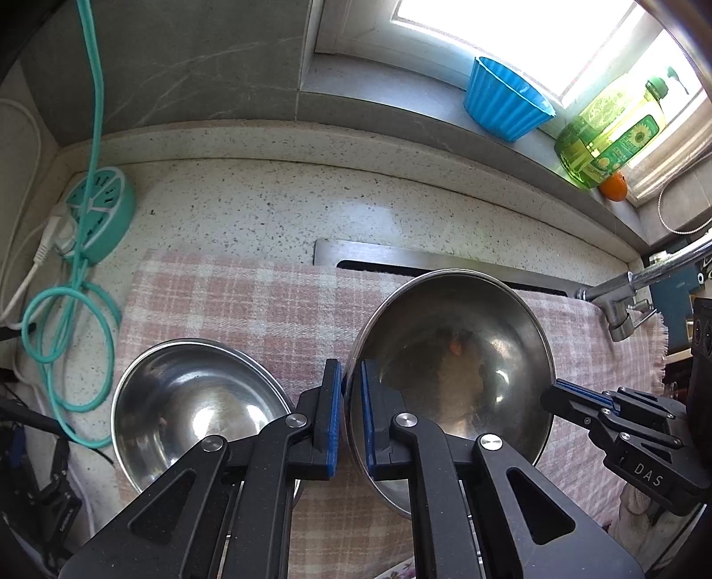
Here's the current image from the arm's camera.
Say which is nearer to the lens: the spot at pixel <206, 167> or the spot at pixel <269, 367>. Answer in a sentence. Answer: Between the spot at pixel <206, 167> and the spot at pixel <269, 367>, the lens is nearest to the spot at pixel <269, 367>.
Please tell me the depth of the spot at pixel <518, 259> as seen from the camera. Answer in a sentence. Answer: The camera is separated from the spot at pixel <518, 259> by 0.304 metres.
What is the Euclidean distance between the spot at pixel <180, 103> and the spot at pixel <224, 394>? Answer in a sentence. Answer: Measured point to point, the spot at pixel <180, 103> and the spot at pixel <224, 394> are 0.275 metres apart.
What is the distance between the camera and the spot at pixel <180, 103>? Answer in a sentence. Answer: The spot at pixel <180, 103> has a depth from the camera of 0.184 metres.
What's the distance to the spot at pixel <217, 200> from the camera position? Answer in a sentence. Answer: As far as I can tell, the spot at pixel <217, 200> is 0.240 metres from the camera.
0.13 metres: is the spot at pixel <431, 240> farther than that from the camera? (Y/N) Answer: Y
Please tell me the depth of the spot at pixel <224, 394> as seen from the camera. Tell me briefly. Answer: The depth of the spot at pixel <224, 394> is 0.141 metres.
